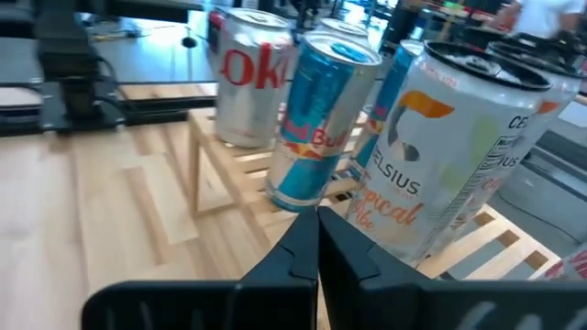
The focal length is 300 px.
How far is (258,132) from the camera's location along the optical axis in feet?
0.987

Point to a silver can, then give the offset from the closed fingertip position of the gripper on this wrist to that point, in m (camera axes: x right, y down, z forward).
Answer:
(249, 74), offset (-0.048, -0.099, 0.151)

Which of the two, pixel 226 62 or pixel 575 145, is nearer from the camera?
pixel 226 62

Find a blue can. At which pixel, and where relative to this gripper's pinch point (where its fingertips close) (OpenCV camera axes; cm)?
[321,119], offset (1.0, -5.0, 8.9)

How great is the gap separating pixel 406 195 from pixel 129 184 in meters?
0.442

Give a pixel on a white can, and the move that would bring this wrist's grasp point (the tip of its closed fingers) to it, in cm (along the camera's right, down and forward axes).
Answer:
[440, 157], offset (5.7, -2.3, 2.4)

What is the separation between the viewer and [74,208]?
0.405 meters

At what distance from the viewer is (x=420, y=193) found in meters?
0.146

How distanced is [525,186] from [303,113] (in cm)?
296.0

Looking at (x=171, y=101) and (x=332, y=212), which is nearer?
(x=332, y=212)

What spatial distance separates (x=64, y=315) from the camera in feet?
0.989

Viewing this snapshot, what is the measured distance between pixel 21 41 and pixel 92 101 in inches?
19.70

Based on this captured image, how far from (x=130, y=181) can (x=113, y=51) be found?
3071 millimetres

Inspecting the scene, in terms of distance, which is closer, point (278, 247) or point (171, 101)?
point (278, 247)

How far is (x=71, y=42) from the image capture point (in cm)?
45.5

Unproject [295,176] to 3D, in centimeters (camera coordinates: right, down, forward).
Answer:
(0.4, 0.8, 23.2)

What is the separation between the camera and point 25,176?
0.430 m

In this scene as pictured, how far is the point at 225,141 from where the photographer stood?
12.52 inches

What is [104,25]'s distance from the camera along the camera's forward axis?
128.57 inches

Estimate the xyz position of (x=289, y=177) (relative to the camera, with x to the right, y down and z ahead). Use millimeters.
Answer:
(-1, 8, 236)
